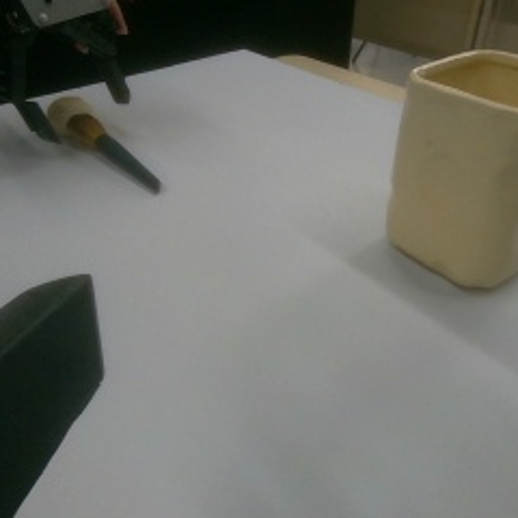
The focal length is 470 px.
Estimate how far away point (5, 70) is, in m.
0.368
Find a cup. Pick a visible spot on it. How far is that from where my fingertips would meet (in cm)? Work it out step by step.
Where the fingertips would meet: at (315, 286), depth: about 11.2 cm
Cup: at (501, 111), depth: about 20.8 cm
Ahead = object depth - fingertip depth = 20.8 - 11.2 = 9.6 cm
Right of the fingertips: about 9.1 cm
Down from the fingertips: about -7.2 cm
Straight-line distance = sqrt(ahead^2 + right^2 + down^2) = sqrt(9.6^2 + 9.1^2 + (-7.2)^2) = 15.1 cm
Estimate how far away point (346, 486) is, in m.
0.186
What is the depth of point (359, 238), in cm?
31.6
